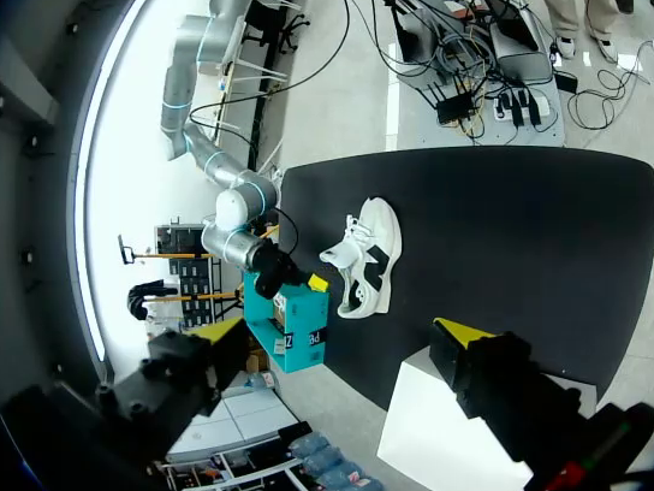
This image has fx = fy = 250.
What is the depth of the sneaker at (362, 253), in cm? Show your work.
Physical size ≈ 23.1 cm
Opposite edges: (354, 218), (376, 312)
Size in pixels = sqrt((376 - 354)^2 + (312 - 218)^2) = 97 px
Distance from the camera = focal length * physical size / size in pixels = 250 * 23.1 / 97 = 59.5 cm
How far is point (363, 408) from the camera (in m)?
1.73
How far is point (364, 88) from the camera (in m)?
1.72
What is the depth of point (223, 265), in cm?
328.7
